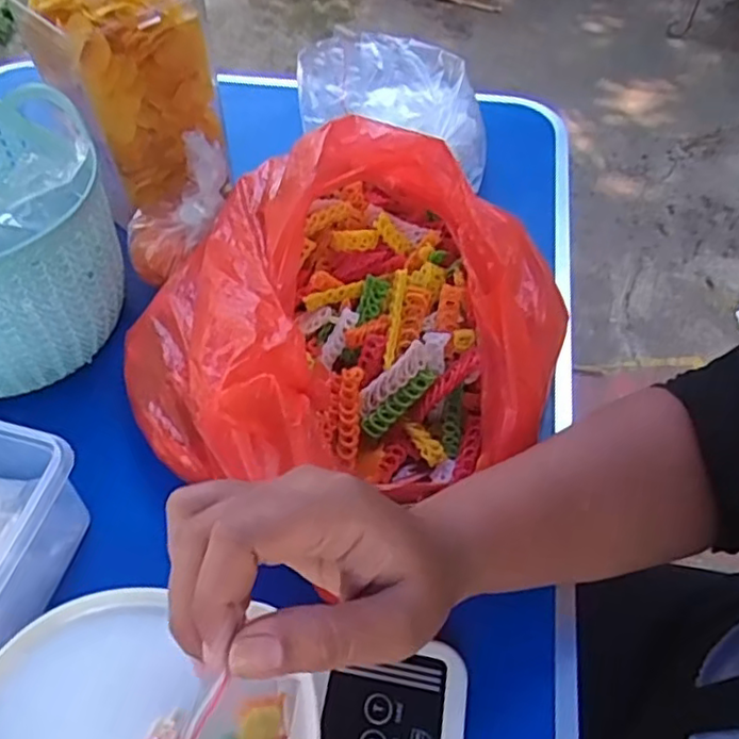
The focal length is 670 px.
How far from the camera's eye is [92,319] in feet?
1.447

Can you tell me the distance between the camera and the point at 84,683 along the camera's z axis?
0.308 meters

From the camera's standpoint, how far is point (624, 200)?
5.070ft

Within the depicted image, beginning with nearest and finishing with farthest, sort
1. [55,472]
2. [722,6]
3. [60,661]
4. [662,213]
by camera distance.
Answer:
1. [60,661]
2. [55,472]
3. [662,213]
4. [722,6]

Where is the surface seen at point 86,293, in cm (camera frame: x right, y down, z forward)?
(-17.8, -4.8, 42.6)

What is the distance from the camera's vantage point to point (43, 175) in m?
0.471

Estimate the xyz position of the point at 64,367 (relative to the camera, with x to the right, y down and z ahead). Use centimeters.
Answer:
(-20.4, -0.1, 45.1)

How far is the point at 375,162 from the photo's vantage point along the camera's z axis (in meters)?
0.463

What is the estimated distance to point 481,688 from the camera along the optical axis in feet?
1.084

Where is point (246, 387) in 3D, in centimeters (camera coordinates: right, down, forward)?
(-6.2, 0.9, 33.9)

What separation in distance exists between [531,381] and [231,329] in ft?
0.582

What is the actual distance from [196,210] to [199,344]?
161 mm

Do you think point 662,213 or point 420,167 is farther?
point 662,213

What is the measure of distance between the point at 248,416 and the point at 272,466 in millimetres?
28

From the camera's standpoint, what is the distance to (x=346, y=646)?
0.719ft

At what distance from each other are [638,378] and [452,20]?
142.5cm

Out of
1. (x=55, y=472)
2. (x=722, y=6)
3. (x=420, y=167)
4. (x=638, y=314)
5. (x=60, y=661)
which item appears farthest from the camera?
(x=722, y=6)

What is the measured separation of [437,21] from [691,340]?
142.0cm

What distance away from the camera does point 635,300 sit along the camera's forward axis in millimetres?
1365

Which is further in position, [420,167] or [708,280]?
[708,280]

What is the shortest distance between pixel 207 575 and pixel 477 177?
449 mm

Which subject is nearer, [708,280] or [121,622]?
[121,622]

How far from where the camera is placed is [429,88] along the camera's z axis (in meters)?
0.589
